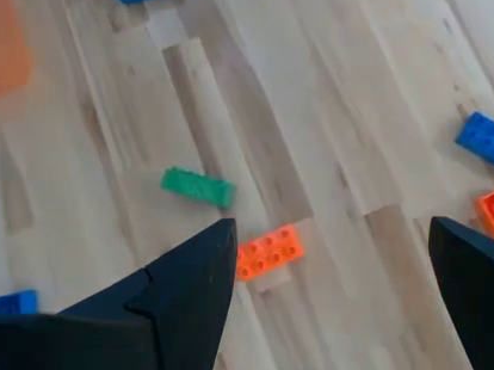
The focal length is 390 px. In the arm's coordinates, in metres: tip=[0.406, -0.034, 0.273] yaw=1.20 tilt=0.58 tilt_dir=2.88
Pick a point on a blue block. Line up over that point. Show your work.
Blue block: pixel (486, 137)
Spot straight below the gripper: (331, 246)
Gap right in the image: about 0.152 m
Gap up in the image: about 0.105 m
Image right, in the arm's axes = (cos(yaw), sin(yaw)) = (cos(1.20), sin(1.20)) = (0.362, 0.932)
Image up, in the arm's axes = (-sin(yaw), cos(yaw)) = (-0.932, 0.362)
Move = gap right * image right + gap up * image up = 0.152 * (0.362, 0.932) + 0.105 * (-0.932, 0.362) = (-0.043, 0.180) m
New position = tip + move = (0.406, -0.034) + (-0.043, 0.180) = (0.363, 0.146) m
Length of the move = sqrt((-0.043)^2 + 0.180^2) = 0.185 m
Lined up before moving (within 0.02 m)? 0.185 >= 0.02, so no
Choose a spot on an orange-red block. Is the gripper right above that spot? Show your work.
Orange-red block: pixel (276, 248)
Spot straight below the gripper: (331, 246)
Gap right in the image: about -0.053 m
Gap up in the image: about -0.002 m
Image right, in the arm's axes = (cos(yaw), sin(yaw)) = (cos(1.20), sin(1.20)) = (0.362, 0.932)
Image up, in the arm's axes = (-sin(yaw), cos(yaw)) = (-0.932, 0.362)
Move = gap right * image right + gap up * image up = -0.053 * (0.362, 0.932) + (-0.002) * (-0.932, 0.362) = (-0.017, -0.050) m
New position = tip + move = (0.406, -0.034) + (-0.017, -0.050) = (0.389, -0.084) m
Length of the move = sqrt((-0.017)^2 + (-0.050)^2) = 0.053 m
Lined up (within 0.02 m)? 0.053 >= 0.02, so no
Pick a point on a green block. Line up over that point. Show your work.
Green block: pixel (191, 184)
Spot straight below the gripper: (331, 246)
Gap right in the image: about -0.135 m
Gap up in the image: about 0.058 m
Image right, in the arm's axes = (cos(yaw), sin(yaw)) = (cos(1.20), sin(1.20)) = (0.362, 0.932)
Image up, in the arm's axes = (-sin(yaw), cos(yaw)) = (-0.932, 0.362)
Move = gap right * image right + gap up * image up = -0.135 * (0.362, 0.932) + 0.058 * (-0.932, 0.362) = (-0.103, -0.105) m
New position = tip + move = (0.406, -0.034) + (-0.103, -0.105) = (0.303, -0.139) m
Length of the move = sqrt((-0.103)^2 + (-0.105)^2) = 0.147 m
Lined up before moving (within 0.02 m)? 0.147 >= 0.02, so no
